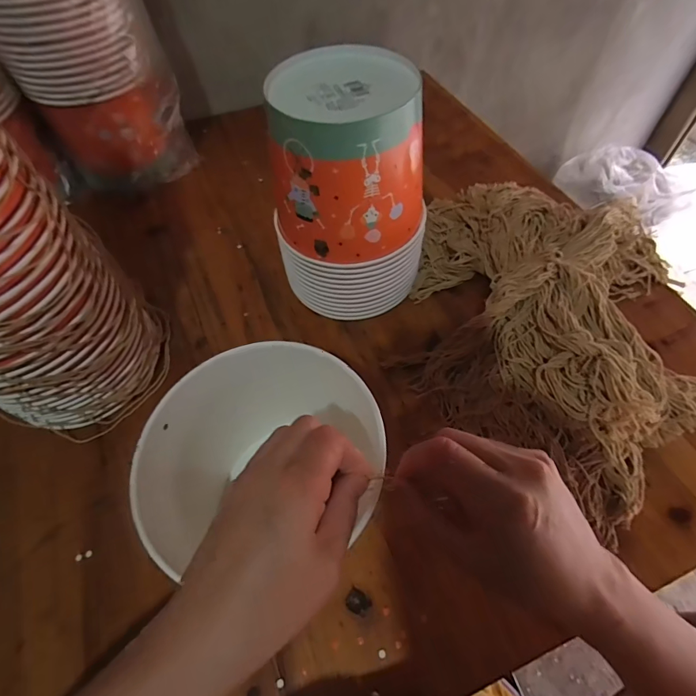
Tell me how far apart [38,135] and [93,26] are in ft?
0.614

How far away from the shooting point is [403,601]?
1.098 ft

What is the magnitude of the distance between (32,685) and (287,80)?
0.529 meters

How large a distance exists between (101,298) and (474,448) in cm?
33.8

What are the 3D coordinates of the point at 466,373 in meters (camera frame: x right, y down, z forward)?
(0.121, 0.026, 0.413)

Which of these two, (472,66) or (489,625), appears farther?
(472,66)

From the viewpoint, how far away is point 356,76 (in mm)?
356

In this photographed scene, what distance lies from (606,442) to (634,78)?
117.0cm

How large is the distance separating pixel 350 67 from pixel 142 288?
34.2 centimetres

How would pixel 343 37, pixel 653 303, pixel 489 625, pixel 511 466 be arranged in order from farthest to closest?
1. pixel 343 37
2. pixel 653 303
3. pixel 489 625
4. pixel 511 466

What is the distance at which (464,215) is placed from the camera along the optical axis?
52.7cm

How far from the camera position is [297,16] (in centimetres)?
67.9

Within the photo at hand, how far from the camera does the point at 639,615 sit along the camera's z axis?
0.215m

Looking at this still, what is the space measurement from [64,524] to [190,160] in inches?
20.51

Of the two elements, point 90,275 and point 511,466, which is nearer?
point 511,466

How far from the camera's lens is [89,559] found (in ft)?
1.175

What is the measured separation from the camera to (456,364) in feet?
1.386

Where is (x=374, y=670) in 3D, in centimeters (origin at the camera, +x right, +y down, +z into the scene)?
(2.0, 24.7, 31.1)

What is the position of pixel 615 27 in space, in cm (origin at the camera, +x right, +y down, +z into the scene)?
(59.6, -71.2, 90.3)

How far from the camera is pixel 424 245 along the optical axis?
0.522 metres

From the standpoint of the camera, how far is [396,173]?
0.353 metres

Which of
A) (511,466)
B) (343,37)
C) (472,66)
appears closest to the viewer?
(511,466)

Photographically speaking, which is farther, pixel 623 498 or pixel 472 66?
pixel 472 66
